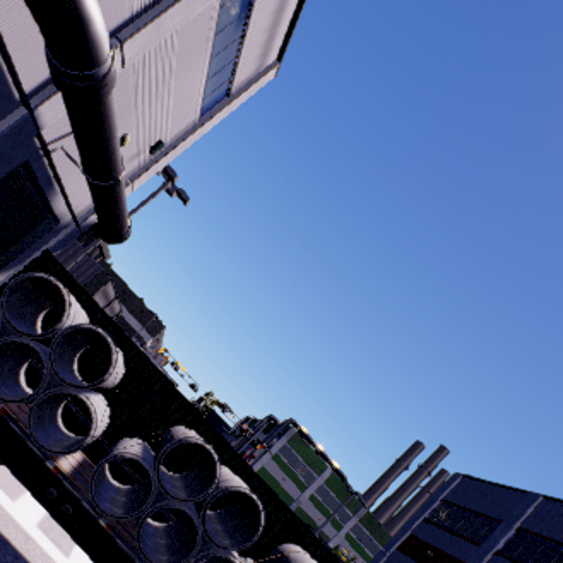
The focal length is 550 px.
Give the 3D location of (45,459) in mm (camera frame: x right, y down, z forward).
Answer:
(-3050, 2296, 6565)

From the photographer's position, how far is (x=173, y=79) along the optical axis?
1670cm

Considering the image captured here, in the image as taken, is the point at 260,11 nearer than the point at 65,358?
No

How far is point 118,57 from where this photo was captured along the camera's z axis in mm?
12939

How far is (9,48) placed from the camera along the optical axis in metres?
10.2

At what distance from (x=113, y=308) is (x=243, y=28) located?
38.4 m

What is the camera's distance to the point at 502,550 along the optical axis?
95.3ft

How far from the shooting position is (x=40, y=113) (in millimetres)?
12140

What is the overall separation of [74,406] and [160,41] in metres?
9.28

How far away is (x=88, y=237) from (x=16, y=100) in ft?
154

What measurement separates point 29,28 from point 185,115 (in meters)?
9.63

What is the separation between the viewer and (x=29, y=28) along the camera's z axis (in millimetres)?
10246

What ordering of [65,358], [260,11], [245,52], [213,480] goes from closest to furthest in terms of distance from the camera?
[213,480] → [65,358] → [260,11] → [245,52]

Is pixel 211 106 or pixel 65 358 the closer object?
pixel 65 358

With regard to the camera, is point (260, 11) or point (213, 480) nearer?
point (213, 480)

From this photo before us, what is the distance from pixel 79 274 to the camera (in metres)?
39.9

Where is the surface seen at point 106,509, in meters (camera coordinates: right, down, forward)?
(-2.27, 2.95, 6.58)

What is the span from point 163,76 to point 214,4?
2.27 meters

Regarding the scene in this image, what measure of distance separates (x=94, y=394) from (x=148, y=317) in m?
71.0

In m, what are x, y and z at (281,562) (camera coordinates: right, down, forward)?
(-0.02, 4.61, 8.41)

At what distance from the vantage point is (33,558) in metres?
7.72

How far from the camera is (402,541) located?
35948mm

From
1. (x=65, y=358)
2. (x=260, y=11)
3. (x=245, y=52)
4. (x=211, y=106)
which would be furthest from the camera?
(x=211, y=106)
